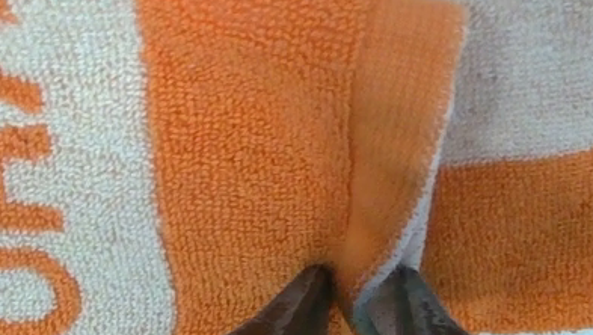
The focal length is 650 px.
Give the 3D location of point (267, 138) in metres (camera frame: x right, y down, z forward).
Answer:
(-0.005, -0.006, 0.129)

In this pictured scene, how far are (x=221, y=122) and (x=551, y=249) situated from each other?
7.7 centimetres

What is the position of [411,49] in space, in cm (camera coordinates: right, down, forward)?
(2.1, -2.2, 12.0)

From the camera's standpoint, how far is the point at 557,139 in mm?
131

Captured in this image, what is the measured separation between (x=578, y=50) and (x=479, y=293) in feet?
0.19

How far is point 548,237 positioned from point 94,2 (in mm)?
103

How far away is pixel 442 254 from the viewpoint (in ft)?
0.47

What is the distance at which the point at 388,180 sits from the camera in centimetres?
12.8

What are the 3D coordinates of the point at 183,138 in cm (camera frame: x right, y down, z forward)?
(-2.1, -0.6, 13.1)

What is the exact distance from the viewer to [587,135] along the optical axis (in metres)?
0.13

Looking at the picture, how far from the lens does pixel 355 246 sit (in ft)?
0.45

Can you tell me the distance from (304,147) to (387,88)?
0.067ft

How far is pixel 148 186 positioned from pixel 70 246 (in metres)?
0.02

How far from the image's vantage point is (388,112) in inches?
4.85

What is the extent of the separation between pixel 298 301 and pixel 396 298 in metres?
0.02

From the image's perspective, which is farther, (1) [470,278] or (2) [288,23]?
(1) [470,278]

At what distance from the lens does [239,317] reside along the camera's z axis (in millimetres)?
146

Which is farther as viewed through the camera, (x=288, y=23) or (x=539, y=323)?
(x=539, y=323)

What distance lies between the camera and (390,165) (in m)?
0.13

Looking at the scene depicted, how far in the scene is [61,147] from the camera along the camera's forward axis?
0.439 feet
